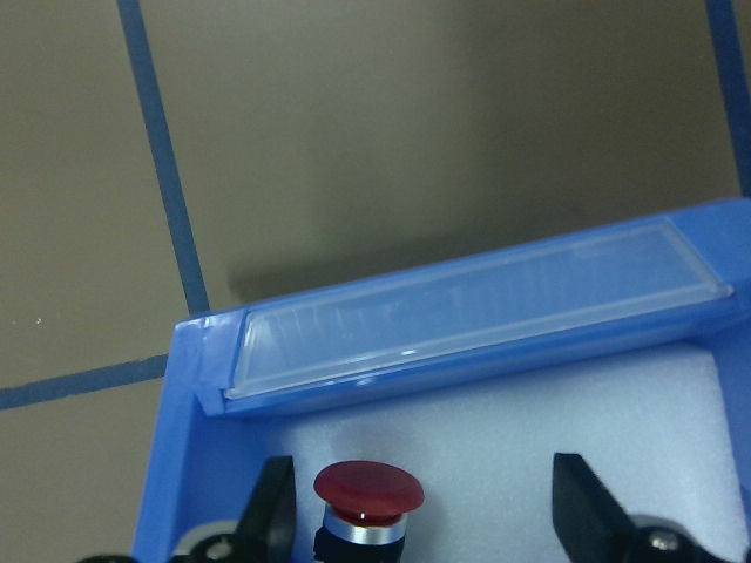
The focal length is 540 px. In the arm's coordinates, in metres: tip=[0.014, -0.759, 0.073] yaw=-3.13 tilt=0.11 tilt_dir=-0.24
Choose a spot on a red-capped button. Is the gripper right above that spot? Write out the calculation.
Red-capped button: at (371, 493)
Going straight down, the gripper lands at: (424, 420)
Offset right in the picture ≈ -0.017 m
Offset up in the picture ≈ -0.013 m
Picture right, in the arm's axes = (cos(yaw), sin(yaw)) = (cos(-3.13), sin(-3.13)) = (-1.000, -0.012)
Picture up, in the arm's axes = (-sin(yaw), cos(yaw)) = (0.012, -1.000)
Move = offset right × picture right + offset up × picture up = -0.017 × (-1.000, -0.012) + (-0.013) × (0.012, -1.000) = (0.017, 0.013) m
Target = tip + move = (0.014, -0.759) + (0.017, 0.013) = (0.031, -0.746) m
Distance to move = √(0.017² + 0.013²) = 0.021 m
Lined up (within 0.02 m)? 0.021 ≥ 0.02, so no
